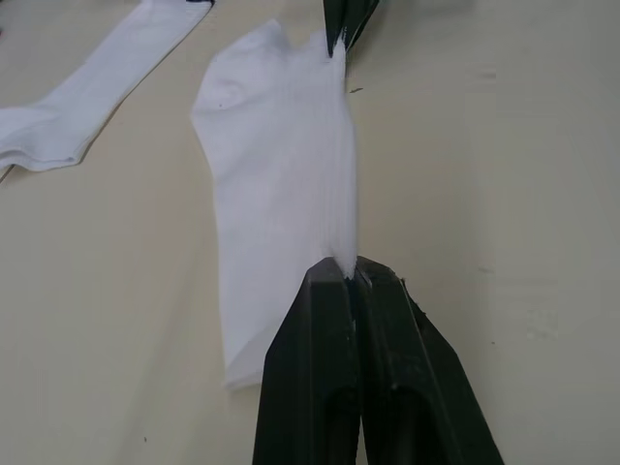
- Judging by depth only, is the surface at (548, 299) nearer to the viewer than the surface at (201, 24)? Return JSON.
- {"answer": true}
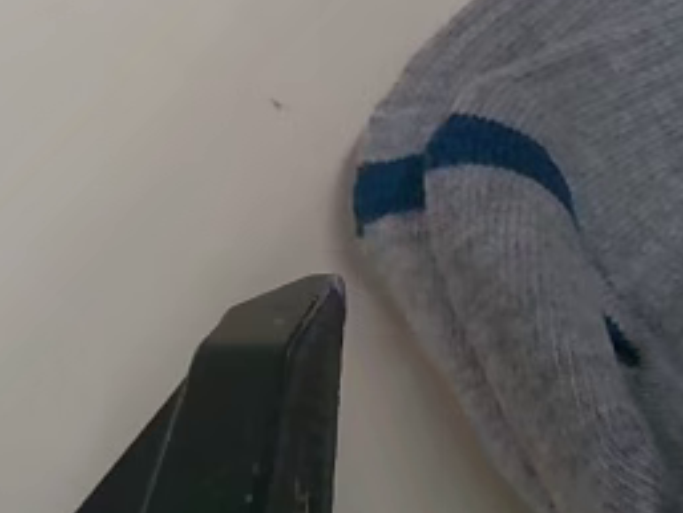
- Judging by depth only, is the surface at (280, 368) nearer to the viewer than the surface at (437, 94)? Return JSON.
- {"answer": true}
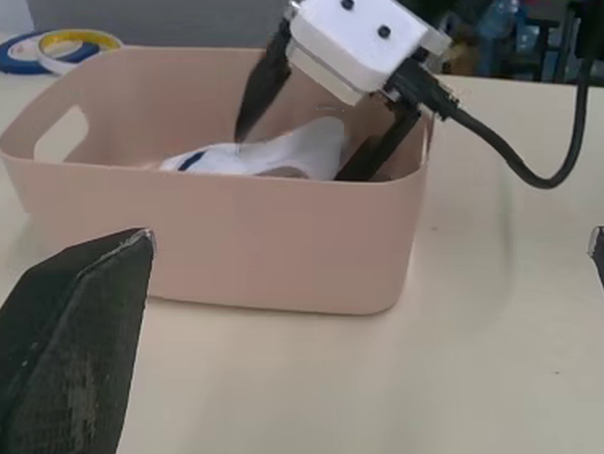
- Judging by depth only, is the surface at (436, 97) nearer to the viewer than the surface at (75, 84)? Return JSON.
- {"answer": true}
